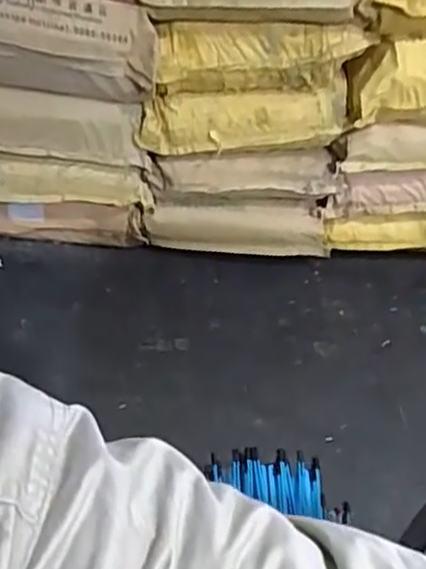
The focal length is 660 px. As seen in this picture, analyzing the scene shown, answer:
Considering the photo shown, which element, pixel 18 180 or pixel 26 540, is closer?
pixel 26 540

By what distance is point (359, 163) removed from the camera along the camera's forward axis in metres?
1.391

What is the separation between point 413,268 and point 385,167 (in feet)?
0.859

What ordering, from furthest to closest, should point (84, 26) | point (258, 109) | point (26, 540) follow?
point (258, 109)
point (84, 26)
point (26, 540)

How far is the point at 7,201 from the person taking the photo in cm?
141.9

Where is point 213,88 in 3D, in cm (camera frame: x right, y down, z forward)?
(-0.1, -36.8, 132.9)

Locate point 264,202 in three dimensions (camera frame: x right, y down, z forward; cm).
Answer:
(11.0, -17.0, 146.1)

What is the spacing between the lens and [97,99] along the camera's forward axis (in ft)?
4.287

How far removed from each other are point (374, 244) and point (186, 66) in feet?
1.864

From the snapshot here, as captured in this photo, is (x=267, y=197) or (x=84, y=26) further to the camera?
(x=267, y=197)

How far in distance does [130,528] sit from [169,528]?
1.5 centimetres

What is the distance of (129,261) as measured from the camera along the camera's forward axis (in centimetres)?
153.2

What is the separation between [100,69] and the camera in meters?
1.253

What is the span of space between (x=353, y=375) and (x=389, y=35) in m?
0.636

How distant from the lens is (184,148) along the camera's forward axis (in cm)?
138.6

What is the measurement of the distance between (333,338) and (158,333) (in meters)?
0.375

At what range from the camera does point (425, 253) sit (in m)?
1.555

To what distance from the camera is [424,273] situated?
60.17 inches

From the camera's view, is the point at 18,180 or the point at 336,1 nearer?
the point at 336,1

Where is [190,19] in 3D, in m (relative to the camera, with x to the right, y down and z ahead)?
(-0.042, -0.468, 1.260)

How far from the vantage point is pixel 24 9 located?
47.33 inches

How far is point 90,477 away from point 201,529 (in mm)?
47

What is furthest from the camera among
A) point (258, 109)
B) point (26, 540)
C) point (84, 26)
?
point (258, 109)
